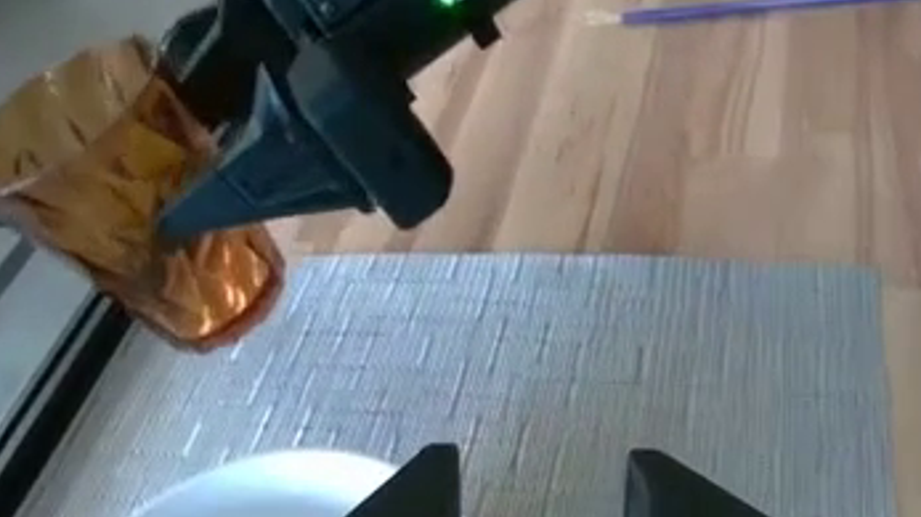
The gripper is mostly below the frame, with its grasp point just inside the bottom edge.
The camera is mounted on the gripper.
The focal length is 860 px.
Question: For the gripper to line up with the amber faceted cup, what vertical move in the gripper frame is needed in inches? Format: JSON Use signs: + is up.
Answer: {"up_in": 0.7}

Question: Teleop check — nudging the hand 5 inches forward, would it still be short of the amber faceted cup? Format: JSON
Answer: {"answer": true}

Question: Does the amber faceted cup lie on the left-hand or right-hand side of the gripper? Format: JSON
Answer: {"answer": "left"}

